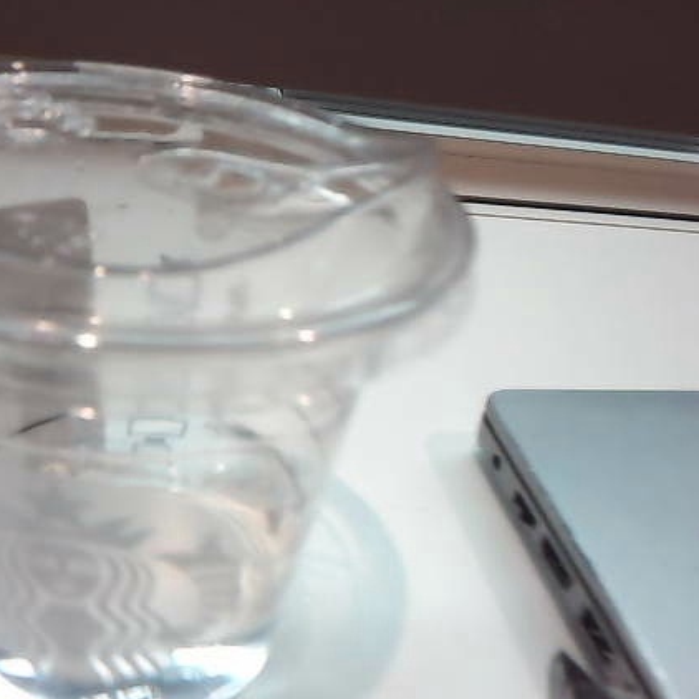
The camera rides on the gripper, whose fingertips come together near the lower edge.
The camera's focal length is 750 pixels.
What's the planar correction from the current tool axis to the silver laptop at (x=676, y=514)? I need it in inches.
3.9 in to the right and 1.8 in down

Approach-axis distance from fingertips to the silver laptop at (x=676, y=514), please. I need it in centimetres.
9.1 cm

